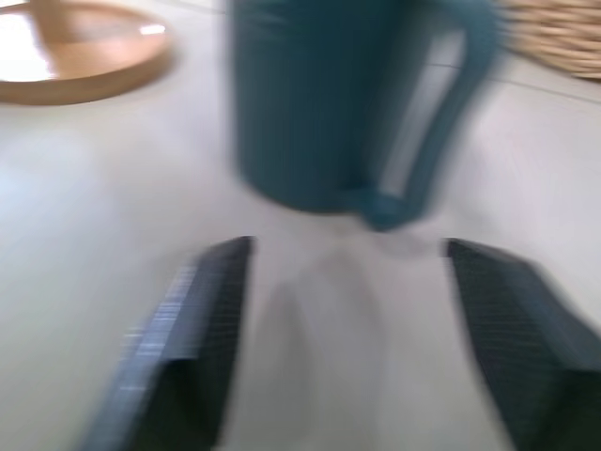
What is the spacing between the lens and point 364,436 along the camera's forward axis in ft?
0.303

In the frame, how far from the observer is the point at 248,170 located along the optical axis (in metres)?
0.154

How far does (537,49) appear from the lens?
0.294 meters

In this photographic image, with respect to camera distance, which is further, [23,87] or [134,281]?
[23,87]

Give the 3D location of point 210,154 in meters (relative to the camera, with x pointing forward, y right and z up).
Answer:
(0.177, -0.041, 0.034)

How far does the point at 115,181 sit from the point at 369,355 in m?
0.124

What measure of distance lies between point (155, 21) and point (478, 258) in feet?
0.942

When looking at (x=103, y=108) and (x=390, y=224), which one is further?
(x=103, y=108)

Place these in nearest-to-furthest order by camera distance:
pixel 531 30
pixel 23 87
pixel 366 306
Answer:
pixel 366 306, pixel 23 87, pixel 531 30

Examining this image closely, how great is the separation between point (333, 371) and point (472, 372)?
0.128 feet

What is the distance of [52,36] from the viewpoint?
0.220 meters

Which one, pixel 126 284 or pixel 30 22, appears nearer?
pixel 126 284

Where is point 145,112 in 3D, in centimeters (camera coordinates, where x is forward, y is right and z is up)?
(19.9, -8.1, 6.1)

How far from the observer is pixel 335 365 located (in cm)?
10.5

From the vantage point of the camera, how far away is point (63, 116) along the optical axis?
0.189 m

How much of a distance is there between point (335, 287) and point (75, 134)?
147 millimetres

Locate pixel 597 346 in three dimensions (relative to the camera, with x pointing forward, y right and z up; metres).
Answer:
(0.061, 0.050, -0.020)

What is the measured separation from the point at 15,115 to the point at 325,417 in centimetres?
20.2

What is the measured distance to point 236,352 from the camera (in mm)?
78

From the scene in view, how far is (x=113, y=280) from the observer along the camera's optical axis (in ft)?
0.401

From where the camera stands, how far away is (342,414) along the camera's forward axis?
96mm

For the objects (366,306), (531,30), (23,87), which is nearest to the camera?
(366,306)

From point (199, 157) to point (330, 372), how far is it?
0.116 m
